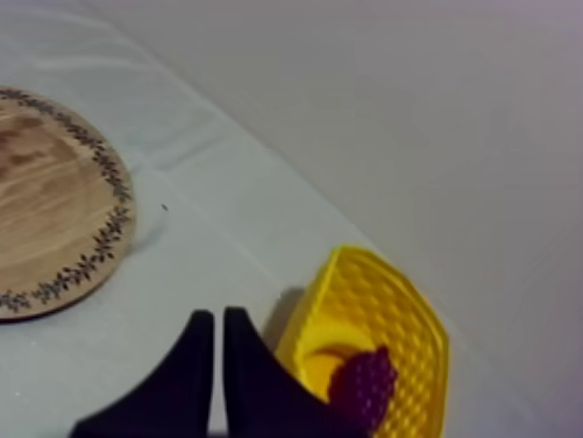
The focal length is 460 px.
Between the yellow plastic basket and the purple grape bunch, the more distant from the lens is the yellow plastic basket.
